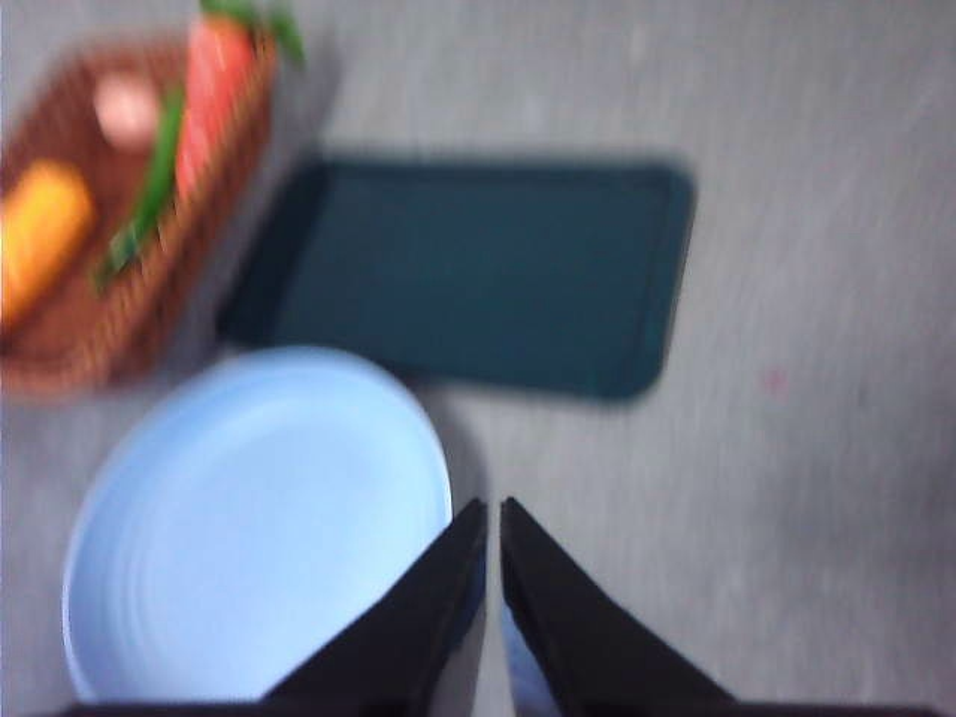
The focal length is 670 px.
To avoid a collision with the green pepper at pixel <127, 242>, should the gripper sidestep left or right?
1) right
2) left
1
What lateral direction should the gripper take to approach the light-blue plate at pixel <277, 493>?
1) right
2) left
2
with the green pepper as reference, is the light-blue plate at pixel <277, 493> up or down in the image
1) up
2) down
2
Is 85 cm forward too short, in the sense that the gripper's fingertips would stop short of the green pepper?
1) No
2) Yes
1
